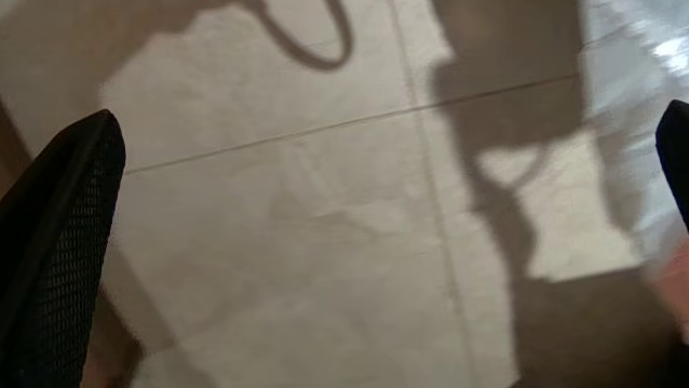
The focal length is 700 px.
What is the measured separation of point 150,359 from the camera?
0.666m

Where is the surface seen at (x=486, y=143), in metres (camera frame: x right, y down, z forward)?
(0.107, -0.039, 0.536)

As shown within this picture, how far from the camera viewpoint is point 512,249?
58.8cm

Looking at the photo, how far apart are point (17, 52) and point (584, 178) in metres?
0.439

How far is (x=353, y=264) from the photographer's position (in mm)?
601

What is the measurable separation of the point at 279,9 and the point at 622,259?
0.350 m

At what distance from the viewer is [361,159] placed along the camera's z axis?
0.546 meters

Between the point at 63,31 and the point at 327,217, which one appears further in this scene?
the point at 327,217

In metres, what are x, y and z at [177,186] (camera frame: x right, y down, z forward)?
(-0.135, -0.006, 0.564)

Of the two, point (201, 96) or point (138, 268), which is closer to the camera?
point (201, 96)

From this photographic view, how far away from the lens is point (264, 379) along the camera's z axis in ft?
2.216

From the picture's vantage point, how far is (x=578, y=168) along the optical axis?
21.49 inches

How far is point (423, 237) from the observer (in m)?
0.584

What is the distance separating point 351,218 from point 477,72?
0.516 feet

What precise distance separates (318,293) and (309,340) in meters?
0.057

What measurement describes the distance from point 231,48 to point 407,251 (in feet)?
0.731

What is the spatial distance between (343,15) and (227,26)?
0.272 ft

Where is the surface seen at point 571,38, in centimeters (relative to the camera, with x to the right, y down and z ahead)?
(15.9, -10.9, 49.1)

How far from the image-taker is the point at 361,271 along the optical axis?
1.984ft

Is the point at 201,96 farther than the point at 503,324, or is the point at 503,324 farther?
the point at 503,324

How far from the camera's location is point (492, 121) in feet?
1.725
